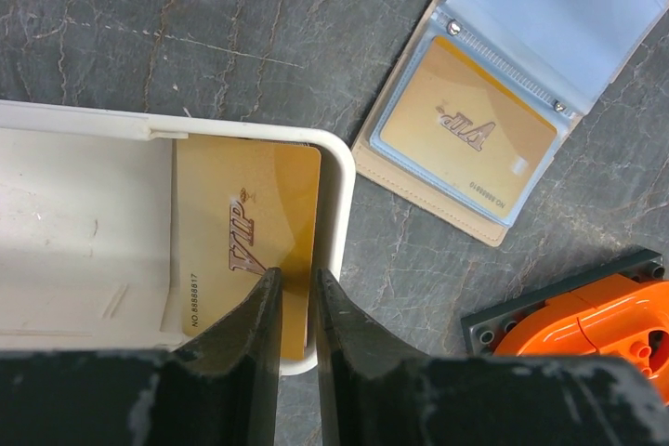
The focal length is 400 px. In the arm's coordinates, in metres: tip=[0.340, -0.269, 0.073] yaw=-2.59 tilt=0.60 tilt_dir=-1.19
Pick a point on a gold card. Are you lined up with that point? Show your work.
Gold card: pixel (245, 180)
Going straight down, the gripper lands at: (297, 274)
Offset right in the image ≈ -0.018 m
Offset up in the image ≈ 0.034 m
Image right, in the arm's axes = (cos(yaw), sin(yaw)) = (cos(-2.59), sin(-2.59)) = (-0.852, -0.524)
Image up, in the arm's axes = (-sin(yaw), cos(yaw)) = (0.524, -0.852)
Move = offset right * image right + offset up * image up = -0.018 * (-0.852, -0.524) + 0.034 * (0.524, -0.852) = (0.033, -0.020) m
New position = tip + move = (0.340, -0.269) + (0.033, -0.020) = (0.373, -0.289) m
Distance to move = sqrt(0.033^2 + (-0.020)^2) = 0.039 m
Lined up (within 0.02 m)? 0.039 >= 0.02, so no
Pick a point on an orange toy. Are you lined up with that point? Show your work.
Orange toy: pixel (620, 316)
Going straight down, the gripper lands at: (297, 274)
Offset right in the image ≈ 0.189 m
Offset up in the image ≈ -0.058 m
Image right, in the arm's axes = (cos(yaw), sin(yaw)) = (cos(-2.59), sin(-2.59)) = (-0.852, -0.524)
Image up, in the arm's axes = (-sin(yaw), cos(yaw)) = (0.524, -0.852)
Move = offset right * image right + offset up * image up = 0.189 * (-0.852, -0.524) + (-0.058) * (0.524, -0.852) = (-0.191, -0.050) m
New position = tip + move = (0.340, -0.269) + (-0.191, -0.050) = (0.149, -0.319) m
Distance to move = sqrt((-0.191)^2 + (-0.050)^2) = 0.197 m
Lined up (within 0.02 m)? 0.197 >= 0.02, so no
